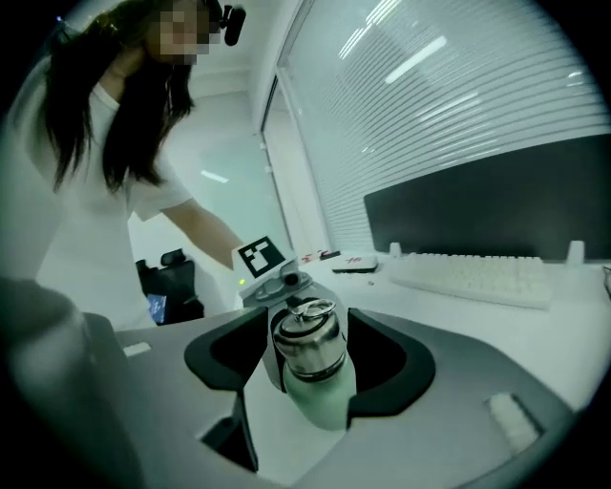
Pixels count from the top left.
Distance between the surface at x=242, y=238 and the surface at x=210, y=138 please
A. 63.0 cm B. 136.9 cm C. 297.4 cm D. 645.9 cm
B
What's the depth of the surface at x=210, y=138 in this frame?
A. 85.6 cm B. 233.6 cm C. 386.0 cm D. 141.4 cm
D
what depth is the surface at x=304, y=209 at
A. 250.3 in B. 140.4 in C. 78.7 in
C
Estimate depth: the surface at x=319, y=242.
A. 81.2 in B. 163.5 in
A
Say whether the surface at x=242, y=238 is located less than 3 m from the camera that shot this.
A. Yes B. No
A
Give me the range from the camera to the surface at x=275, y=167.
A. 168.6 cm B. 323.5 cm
A
